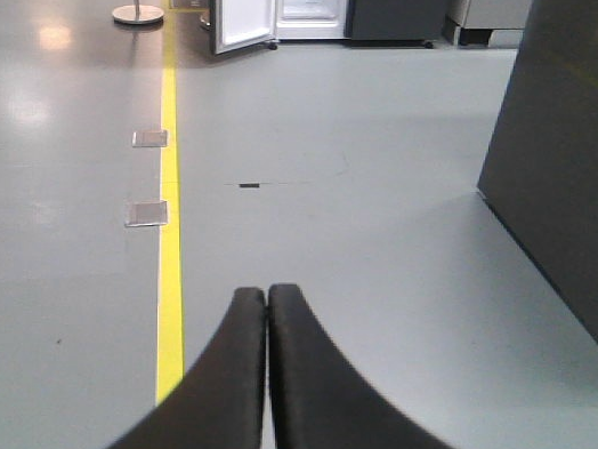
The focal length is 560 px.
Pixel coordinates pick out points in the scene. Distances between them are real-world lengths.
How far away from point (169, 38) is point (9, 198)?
1424mm

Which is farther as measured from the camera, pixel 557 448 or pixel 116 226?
pixel 116 226

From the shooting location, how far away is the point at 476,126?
217.3cm

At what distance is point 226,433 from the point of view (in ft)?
0.23

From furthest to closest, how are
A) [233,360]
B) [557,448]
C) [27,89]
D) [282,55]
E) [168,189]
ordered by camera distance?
[282,55]
[27,89]
[168,189]
[557,448]
[233,360]

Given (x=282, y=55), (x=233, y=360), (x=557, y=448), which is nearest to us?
(x=233, y=360)

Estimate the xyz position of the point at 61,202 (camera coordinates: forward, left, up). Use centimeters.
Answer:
(159.5, 68.6, 6.2)

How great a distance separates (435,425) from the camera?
3.738 ft

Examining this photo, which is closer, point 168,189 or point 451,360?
point 451,360

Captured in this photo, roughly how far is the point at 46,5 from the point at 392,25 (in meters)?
1.92

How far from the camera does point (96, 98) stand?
213.8cm

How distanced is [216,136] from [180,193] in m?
0.37

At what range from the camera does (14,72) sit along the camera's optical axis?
2.29 m

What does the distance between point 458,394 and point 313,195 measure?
2.389ft

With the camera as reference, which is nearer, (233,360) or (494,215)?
(233,360)

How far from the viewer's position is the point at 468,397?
119.7cm

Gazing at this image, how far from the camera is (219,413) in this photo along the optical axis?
7.5 cm

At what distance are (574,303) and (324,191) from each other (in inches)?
28.36

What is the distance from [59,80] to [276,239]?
133.4 cm

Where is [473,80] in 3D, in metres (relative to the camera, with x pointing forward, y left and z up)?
(2.536, -0.774, 0.643)

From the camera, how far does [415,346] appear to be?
128.7cm

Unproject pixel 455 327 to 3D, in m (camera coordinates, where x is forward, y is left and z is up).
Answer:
(1.345, -0.357, -0.233)

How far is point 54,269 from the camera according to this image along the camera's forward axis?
1381 mm
